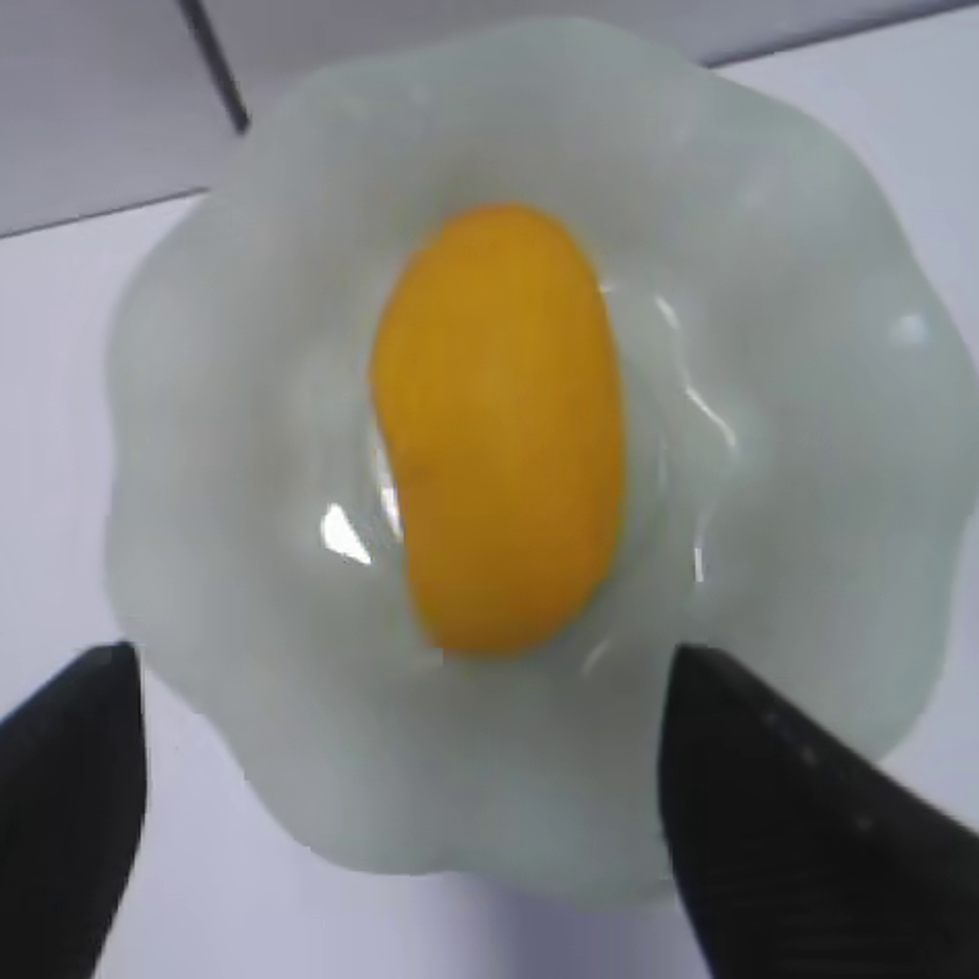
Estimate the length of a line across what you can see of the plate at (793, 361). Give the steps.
Physical size ≈ 20.9 cm
Edge pixels: (175, 686), (898, 222)
Size in pixels = √((898 − 175)² + (686 − 222)²) = 859 px
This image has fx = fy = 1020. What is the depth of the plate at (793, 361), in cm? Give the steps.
Distance = focal length × physical size ÷ size in pixels = 1020 × 20.9 ÷ 859 = 24.8 cm
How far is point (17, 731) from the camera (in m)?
0.095
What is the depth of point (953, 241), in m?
0.299
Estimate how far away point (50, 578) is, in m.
0.301
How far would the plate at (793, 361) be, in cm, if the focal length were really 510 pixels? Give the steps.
Distance = focal length × physical size ÷ size in pixels = 510 × 20.9 ÷ 859 = 12.4 cm
